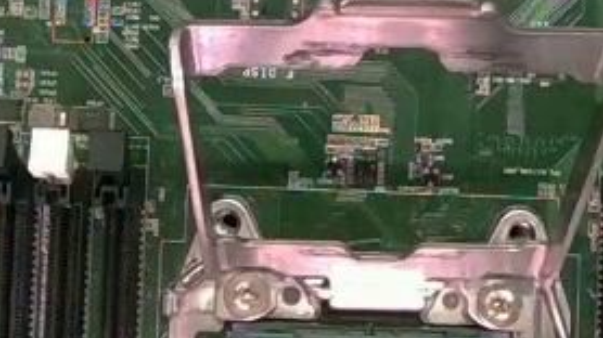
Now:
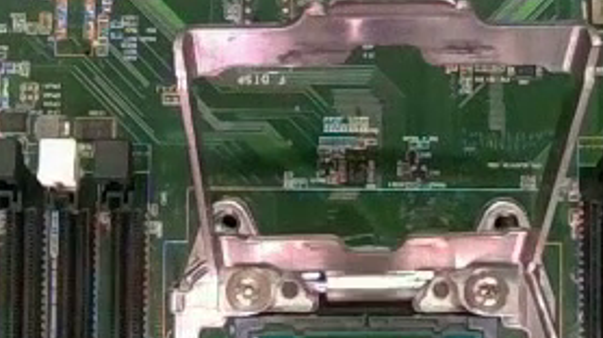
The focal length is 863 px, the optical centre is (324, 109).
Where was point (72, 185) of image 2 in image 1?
[65, 177]
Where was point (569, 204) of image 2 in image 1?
[589, 215]
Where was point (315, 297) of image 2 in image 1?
[317, 304]
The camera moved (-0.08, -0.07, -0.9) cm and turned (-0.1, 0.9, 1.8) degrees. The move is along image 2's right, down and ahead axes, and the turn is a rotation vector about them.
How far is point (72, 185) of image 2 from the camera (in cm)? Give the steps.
Same point in image 1: (65, 177)
Lens distortion: small
Without the rotation = (65, 177) rotated by (0.1, -0.9, -1.8) degrees = (52, 184)
Disparity in x = 52 − 72 = -20 px
Pixels from centre = 52 − 324 = -272 px
Depth = (focal length × move right − pixels from centre × move ahead) ÷ disparity = (863 × (-0.08) − (-272) × (-0.9)) ÷ (-20) = (-69.04 − 244.8) ÷ (-20) = -313.84 ÷ (-20) = 15.7 cm
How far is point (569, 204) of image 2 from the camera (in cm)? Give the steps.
Same point in image 1: (589, 215)
Lens distortion: small
Without the rotation = (589, 215) rotated by (0.1, -0.9, -1.8) degrees = (577, 205)
Disparity in x = 577 − 569 = 8 px, too small to triangulate
Depth ≈ 17.6 cm
